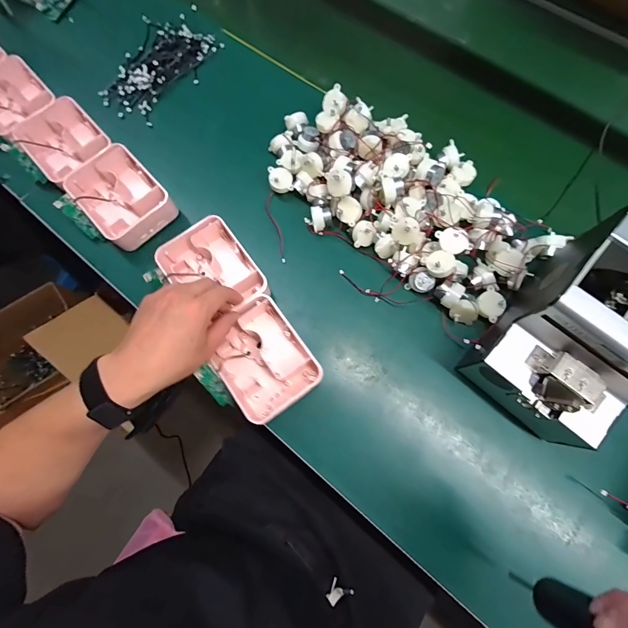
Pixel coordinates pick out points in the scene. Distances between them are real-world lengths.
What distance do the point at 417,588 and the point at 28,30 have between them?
3.559ft

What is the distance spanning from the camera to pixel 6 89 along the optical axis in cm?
51.0

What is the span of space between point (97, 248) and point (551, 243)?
60.9 centimetres

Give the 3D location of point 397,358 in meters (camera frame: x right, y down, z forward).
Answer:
(0.104, 0.056, 0.417)

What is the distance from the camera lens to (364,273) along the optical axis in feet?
1.47

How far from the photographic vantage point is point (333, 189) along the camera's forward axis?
1.421 feet

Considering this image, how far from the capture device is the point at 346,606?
420 millimetres

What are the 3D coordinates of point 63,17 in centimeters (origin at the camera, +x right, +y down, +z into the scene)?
(-44.2, -52.4, 59.0)

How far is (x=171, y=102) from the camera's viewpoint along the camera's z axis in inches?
21.54

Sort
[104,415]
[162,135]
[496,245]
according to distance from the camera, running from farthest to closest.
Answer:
[162,135] → [496,245] → [104,415]

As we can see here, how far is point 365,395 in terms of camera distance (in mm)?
417

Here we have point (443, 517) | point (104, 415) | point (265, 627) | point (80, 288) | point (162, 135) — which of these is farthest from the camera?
point (80, 288)

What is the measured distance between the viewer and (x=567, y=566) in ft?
1.15

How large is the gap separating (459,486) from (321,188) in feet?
1.33

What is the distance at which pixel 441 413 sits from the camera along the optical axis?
401 mm

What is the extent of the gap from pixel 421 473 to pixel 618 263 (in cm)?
29.9

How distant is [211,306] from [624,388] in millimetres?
408

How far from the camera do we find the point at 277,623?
0.33 metres

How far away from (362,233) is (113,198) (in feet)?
1.20

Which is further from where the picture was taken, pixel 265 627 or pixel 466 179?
pixel 466 179

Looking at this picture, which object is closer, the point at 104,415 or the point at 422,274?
the point at 104,415

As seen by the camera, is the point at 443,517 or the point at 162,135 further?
the point at 162,135

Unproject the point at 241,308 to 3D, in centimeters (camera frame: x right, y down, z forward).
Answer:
(-8.7, -0.7, 40.1)
